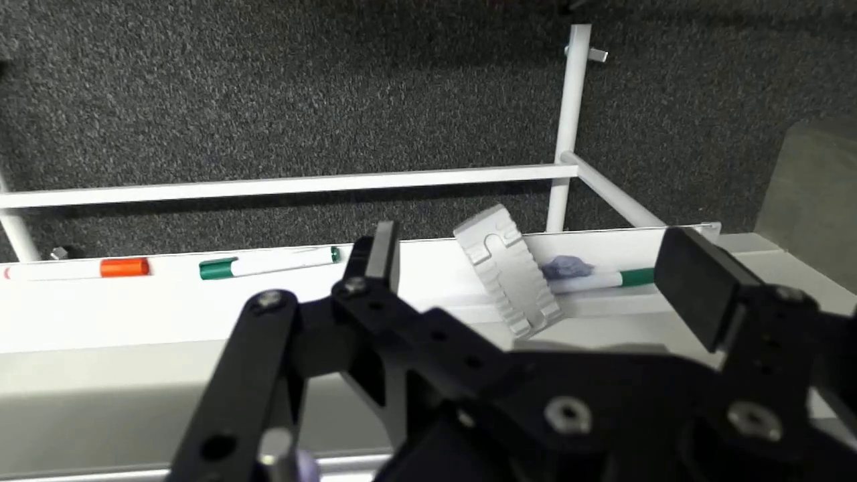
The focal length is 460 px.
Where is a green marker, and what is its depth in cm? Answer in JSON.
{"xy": [281, 262], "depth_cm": 48.0}
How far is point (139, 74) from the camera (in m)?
1.02
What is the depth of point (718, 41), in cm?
106.0
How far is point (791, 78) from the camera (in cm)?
110.6
